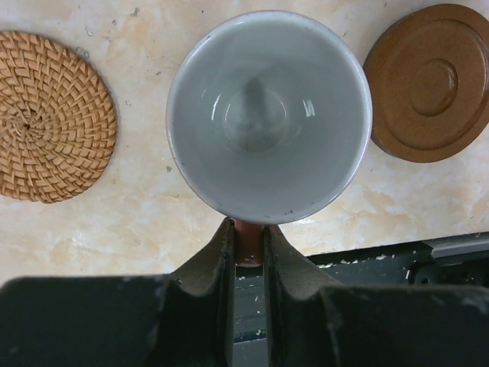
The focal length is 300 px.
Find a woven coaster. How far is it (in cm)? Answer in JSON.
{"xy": [58, 124], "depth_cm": 19.1}
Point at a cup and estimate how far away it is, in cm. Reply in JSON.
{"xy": [269, 106], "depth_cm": 12.6}
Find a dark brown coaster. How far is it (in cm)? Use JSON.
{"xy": [426, 66], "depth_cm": 21.2}
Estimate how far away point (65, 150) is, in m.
0.196
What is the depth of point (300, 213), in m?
0.103
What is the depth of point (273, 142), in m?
0.128
